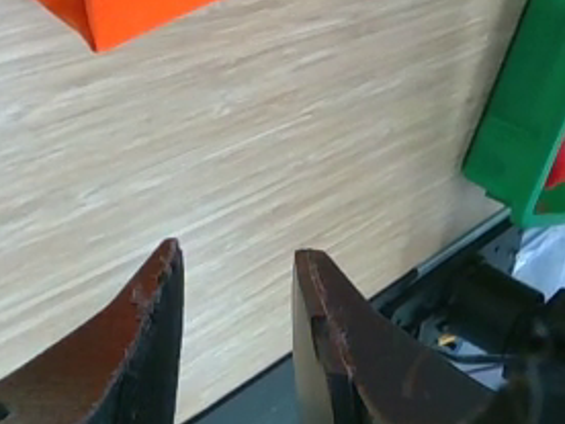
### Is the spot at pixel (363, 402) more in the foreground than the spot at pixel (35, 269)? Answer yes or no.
Yes

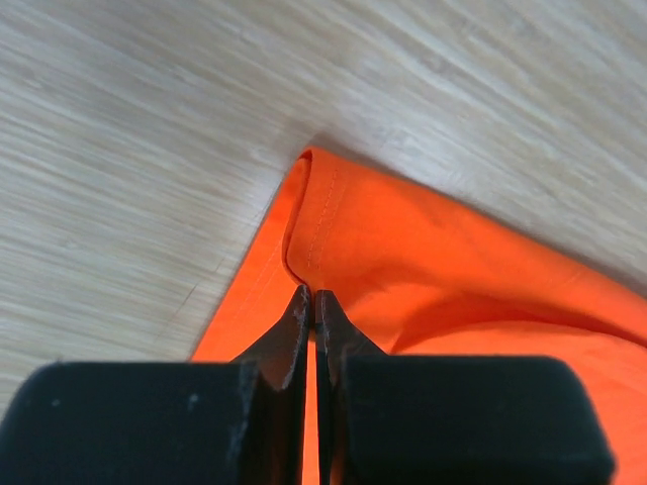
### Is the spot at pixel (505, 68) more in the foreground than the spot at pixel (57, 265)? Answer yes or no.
Yes

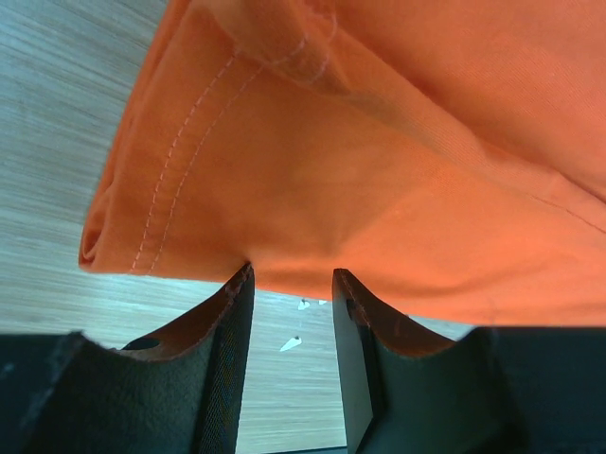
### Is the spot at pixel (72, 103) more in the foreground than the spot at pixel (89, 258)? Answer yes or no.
Yes

